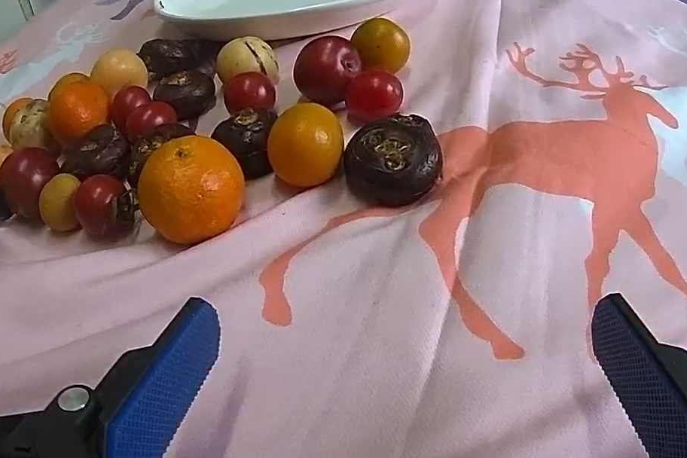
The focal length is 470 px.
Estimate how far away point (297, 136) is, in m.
0.197
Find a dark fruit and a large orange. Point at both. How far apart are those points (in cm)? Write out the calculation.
Dark fruit: at (395, 157), depth ≈ 19.6 cm
Large orange: at (189, 184), depth ≈ 16.7 cm
Offset in the image plane ≈ 8.1 cm
Depth offset = 19.6 − 16.7 = 2.9 cm
Straight-line distance = √(offset in the image plane² + depth offset²) = √(8.1² + 2.9²) = 8.6 cm
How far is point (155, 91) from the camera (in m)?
0.257
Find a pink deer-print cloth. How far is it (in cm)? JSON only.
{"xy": [407, 443], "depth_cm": 11.2}
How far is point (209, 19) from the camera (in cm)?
28.9
